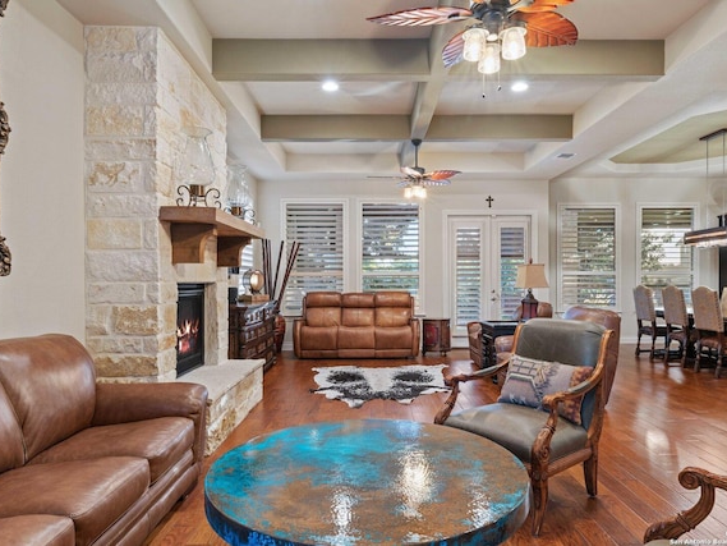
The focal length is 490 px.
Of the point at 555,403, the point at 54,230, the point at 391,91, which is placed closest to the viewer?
the point at 555,403

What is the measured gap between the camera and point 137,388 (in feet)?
8.57

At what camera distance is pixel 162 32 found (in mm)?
3126

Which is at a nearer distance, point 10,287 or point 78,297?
point 10,287

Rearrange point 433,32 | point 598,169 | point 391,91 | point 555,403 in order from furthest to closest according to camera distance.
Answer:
point 598,169, point 391,91, point 433,32, point 555,403

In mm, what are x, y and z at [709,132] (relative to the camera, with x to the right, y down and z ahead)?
(4463, -1812, 6244)

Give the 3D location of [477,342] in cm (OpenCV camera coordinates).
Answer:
(143, 87, 613)

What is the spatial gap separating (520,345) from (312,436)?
1.47 m

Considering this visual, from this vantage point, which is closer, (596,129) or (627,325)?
(596,129)

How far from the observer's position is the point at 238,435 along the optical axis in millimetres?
3602

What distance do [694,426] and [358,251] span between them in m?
5.11

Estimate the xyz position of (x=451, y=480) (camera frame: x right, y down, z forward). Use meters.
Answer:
(0.28, 0.66, 1.56)

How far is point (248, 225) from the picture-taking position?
4.02 metres

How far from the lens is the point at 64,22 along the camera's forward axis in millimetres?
2877

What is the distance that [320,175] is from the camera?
7.53m

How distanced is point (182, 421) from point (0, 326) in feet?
3.14

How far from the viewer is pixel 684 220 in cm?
816

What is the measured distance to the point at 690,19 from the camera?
3.37m

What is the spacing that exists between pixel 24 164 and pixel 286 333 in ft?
18.3

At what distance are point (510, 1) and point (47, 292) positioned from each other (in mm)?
2856

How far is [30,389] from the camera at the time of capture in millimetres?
2119

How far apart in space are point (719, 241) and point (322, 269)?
565 cm
